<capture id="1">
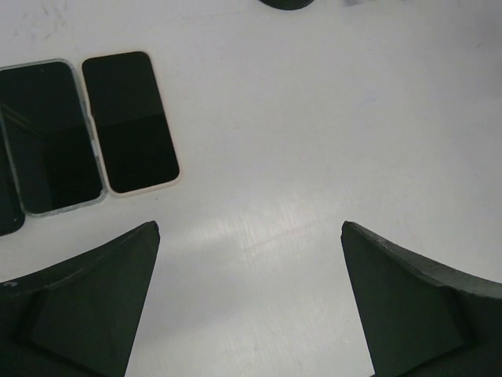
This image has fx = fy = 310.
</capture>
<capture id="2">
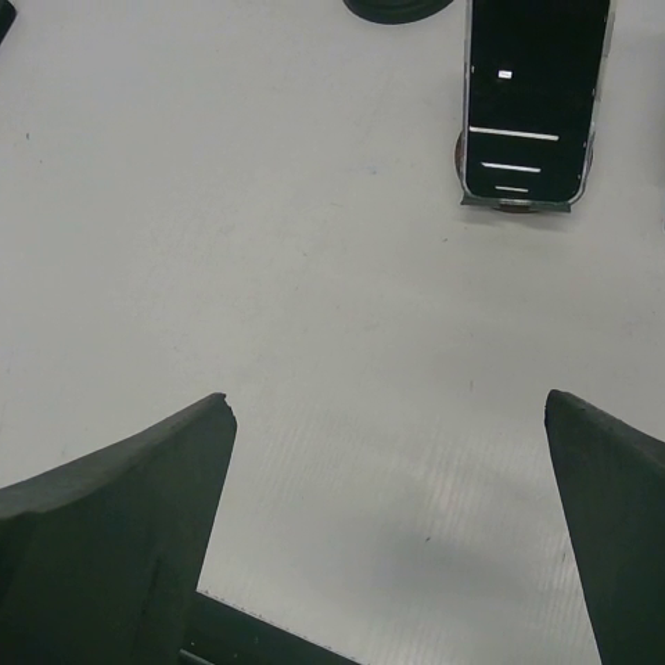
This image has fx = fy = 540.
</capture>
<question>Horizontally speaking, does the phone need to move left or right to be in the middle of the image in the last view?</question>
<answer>left</answer>
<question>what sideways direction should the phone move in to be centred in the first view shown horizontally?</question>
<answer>right</answer>
